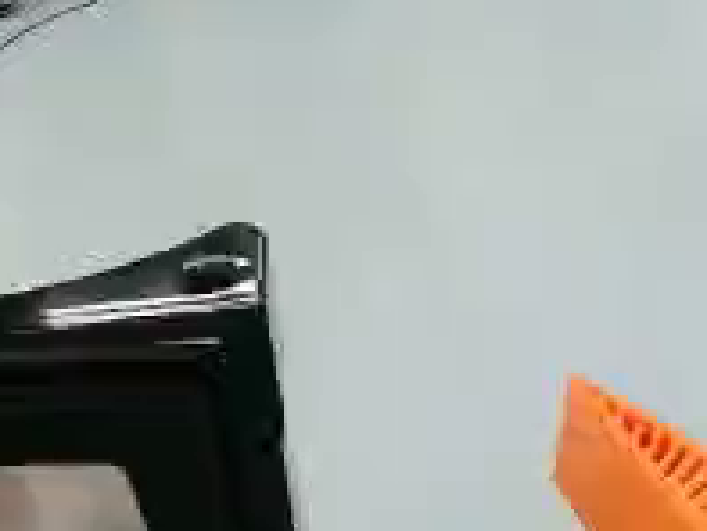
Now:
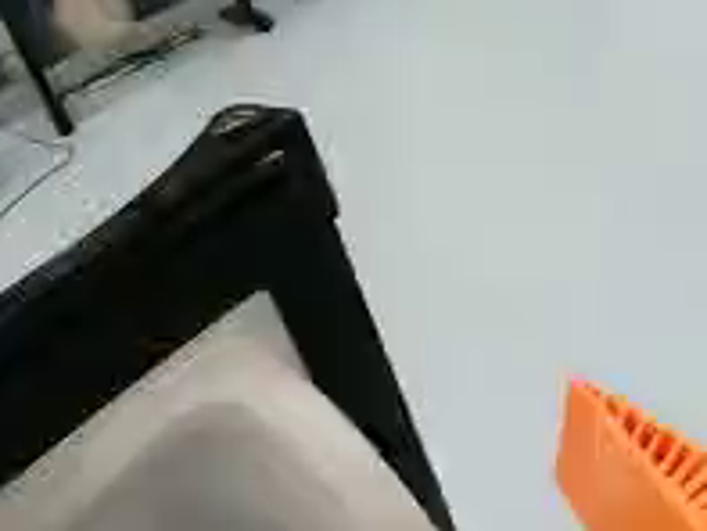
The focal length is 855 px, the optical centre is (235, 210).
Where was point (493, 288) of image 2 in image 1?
[420, 216]
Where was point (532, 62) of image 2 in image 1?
[540, 30]
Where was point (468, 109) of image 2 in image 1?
[465, 56]
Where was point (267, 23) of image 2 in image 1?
out of view
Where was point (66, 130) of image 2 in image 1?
out of view
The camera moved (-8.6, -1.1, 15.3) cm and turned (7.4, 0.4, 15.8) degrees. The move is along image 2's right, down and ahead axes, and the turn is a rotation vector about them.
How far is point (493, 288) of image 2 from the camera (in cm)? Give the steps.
Same point in image 1: (420, 216)
Lens distortion: small
Corrected for the turn = (420, 216) rotated by (-7.4, -0.4, -15.8) degrees = (425, 275)
Disparity in x = 425 − 493 = -68 px
Pixels from centre = 425 − 235 = 190 px
Depth = (focal length × move right − pixels from centre × move ahead) ÷ disparity = (855 × (-8.6) − 190 × 15.3) ÷ (-68) = (-7353 − 2907) ÷ (-68) = -10260 ÷ (-68) = 150.9 cm
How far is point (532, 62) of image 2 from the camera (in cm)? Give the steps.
Same point in image 1: (540, 30)
Lens distortion: small
Corrected for the turn = (540, 30) rotated by (-7.4, -0.4, -15.8) degrees = (482, 69)
Disparity in x = 482 − 532 = -50 px
Pixels from centre = 482 − 235 = 247 px
Depth = (focal length × move right − pixels from centre × move ahead) ÷ disparity = (855 × (-8.6) − 247 × 15.3) ÷ (-50) = (-7353 − 3779.1) ÷ (-50) = -11132.1 ÷ (-50) = 222.6 cm
